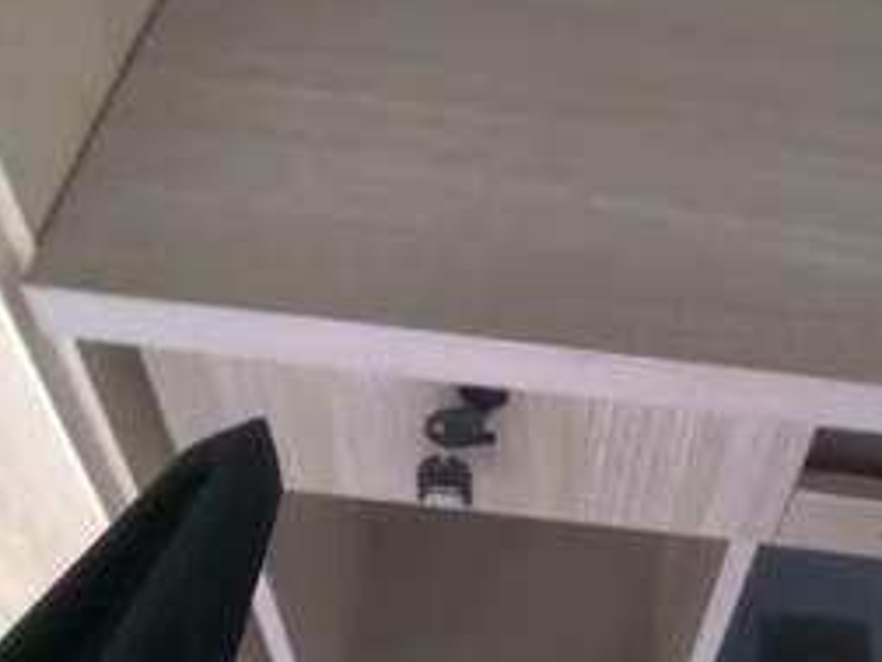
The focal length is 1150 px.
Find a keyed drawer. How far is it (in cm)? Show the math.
Position in the image: (607, 464)
Endpoints: (166, 414), (789, 483)
Size in pixels = √((789 - 166)² + (483 - 414)²) = 627 px
True size ≈ 29.1 cm
Distance = focal length × true size / size in pixels = 1150 × 29.1 / 627 = 53.4 cm
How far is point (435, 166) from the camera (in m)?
0.494
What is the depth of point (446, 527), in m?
1.153
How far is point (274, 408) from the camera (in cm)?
51.8
